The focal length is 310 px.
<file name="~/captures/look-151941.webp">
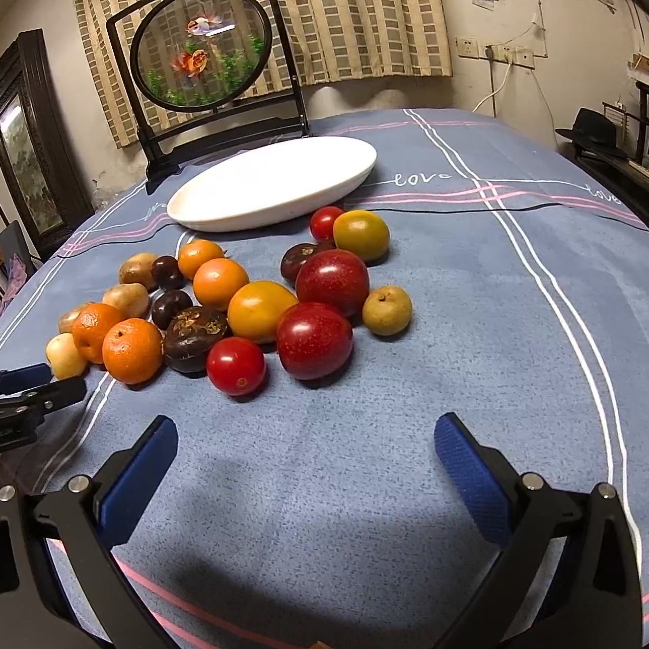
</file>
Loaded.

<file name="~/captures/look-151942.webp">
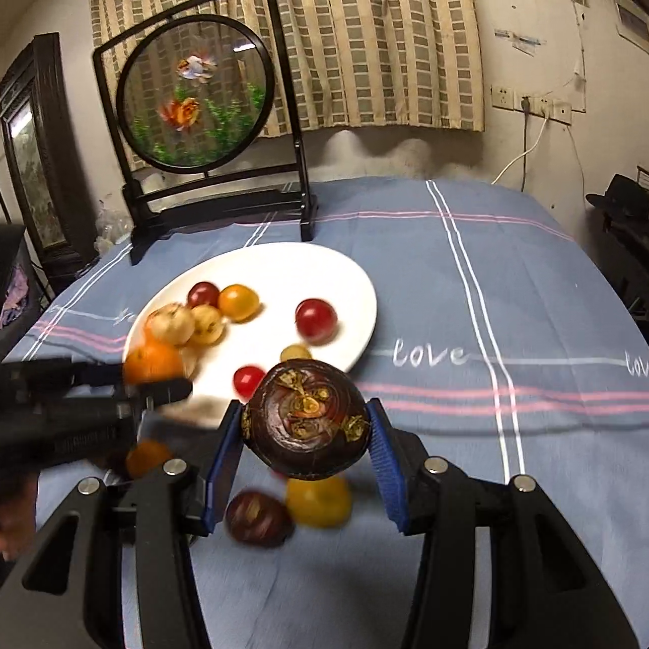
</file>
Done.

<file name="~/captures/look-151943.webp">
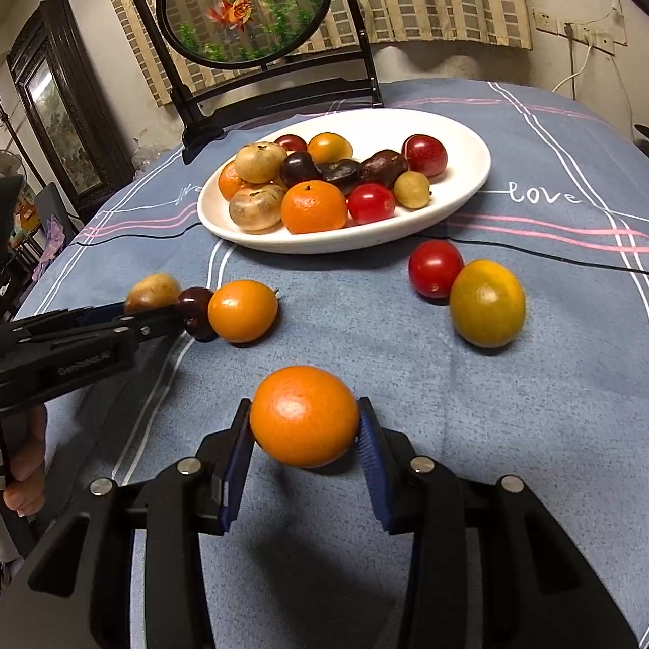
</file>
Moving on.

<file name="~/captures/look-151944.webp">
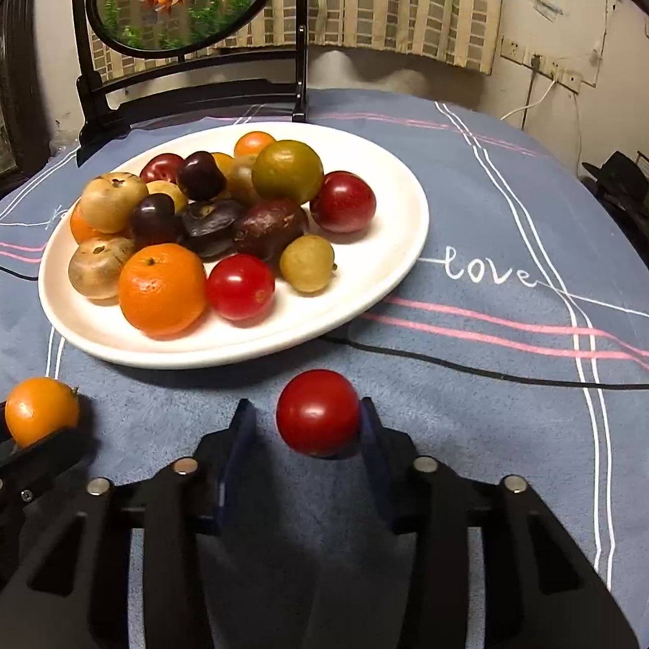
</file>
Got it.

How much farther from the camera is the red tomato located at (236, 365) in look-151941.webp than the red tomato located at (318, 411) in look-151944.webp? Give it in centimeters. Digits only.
4.5

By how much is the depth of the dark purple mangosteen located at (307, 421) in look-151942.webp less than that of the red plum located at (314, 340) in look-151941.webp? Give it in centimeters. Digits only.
3.9

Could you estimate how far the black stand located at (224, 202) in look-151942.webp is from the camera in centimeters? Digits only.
50.9

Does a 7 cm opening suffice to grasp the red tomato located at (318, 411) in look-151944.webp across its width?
Yes.

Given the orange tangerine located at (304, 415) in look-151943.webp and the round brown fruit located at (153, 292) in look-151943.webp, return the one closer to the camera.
orange tangerine

